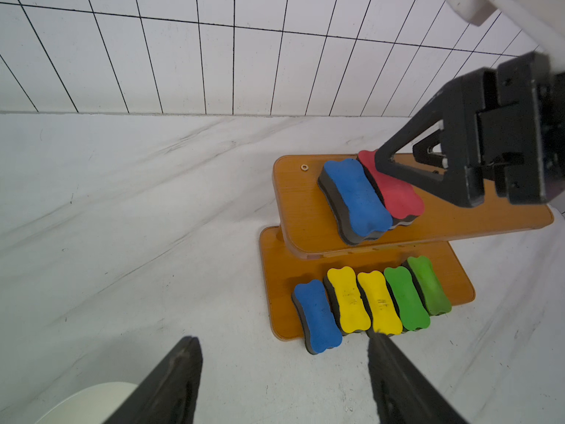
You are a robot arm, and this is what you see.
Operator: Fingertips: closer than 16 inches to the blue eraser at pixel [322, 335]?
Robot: Yes.
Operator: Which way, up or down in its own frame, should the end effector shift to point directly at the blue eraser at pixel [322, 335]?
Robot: Down.
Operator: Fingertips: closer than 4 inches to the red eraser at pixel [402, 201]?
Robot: No.
